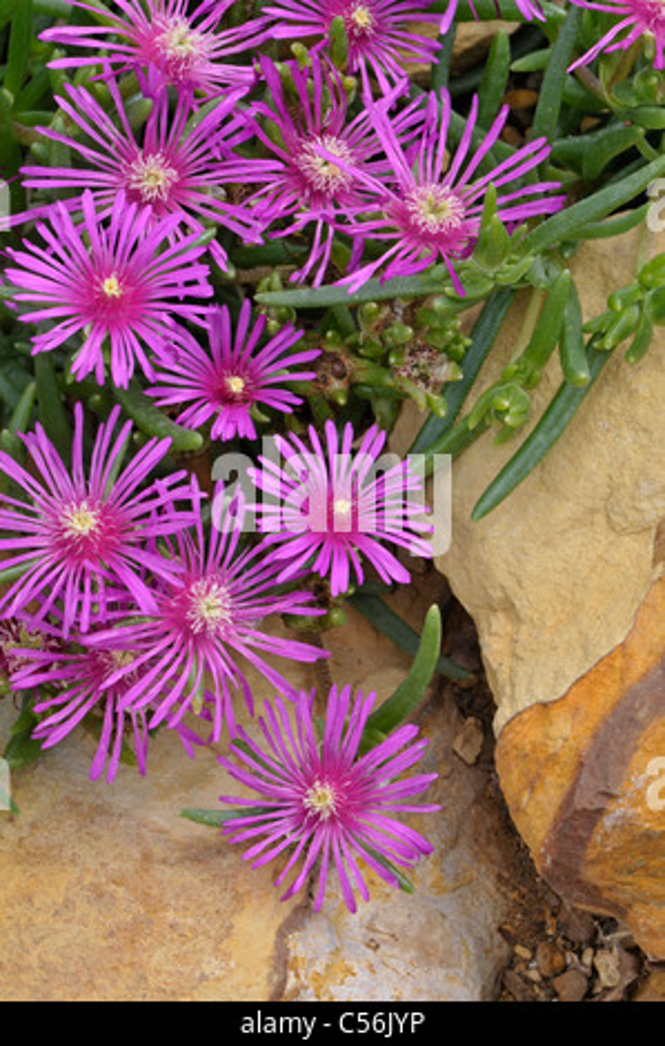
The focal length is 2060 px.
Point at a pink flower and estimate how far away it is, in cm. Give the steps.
Location: (207, 628)
Endpoints: (150, 724), (256, 546)
Apparent size = sqrt((256 - 150)^2 + (724 - 546)^2) = 207 px
Actual size: about 4.6 cm
Distance = focal length * actual size / apparent size = 2060 * 4.6 / 207 = 45.8 cm
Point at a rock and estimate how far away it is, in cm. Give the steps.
Location: (425, 918)
Endpoints: (363, 998), (483, 775)
Apparent size = sqrt((483 - 363)^2 + (998 - 775)^2) = 253 px
Actual size: about 6.1 cm
Distance = focal length * actual size / apparent size = 2060 * 6.1 / 253 = 49.7 cm
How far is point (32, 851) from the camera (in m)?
0.475
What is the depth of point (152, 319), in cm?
44.5
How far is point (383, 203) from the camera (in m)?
0.459
